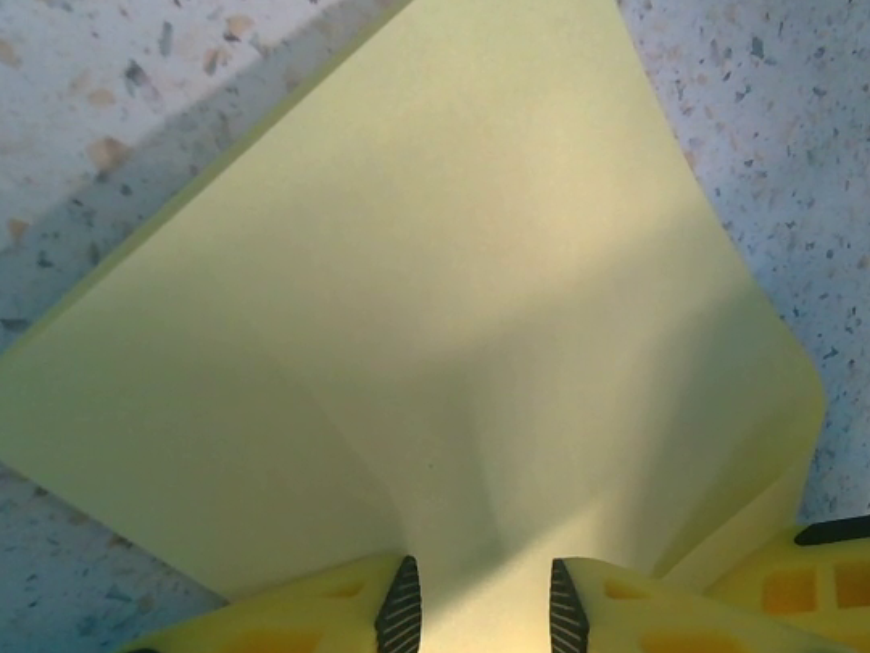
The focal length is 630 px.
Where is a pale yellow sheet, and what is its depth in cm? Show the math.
Pixel: (458, 326)
Edges: (223, 592), (692, 174)
Apparent span = √((692 − 223)² + (592 − 174)²) = 628 px
True span ≈ 9.9 cm
Depth = focal length × true span / apparent span = 630 × 9.9 / 628 = 9.9 cm
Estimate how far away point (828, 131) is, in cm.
12.9
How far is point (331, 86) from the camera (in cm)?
7.7
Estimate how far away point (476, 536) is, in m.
0.098
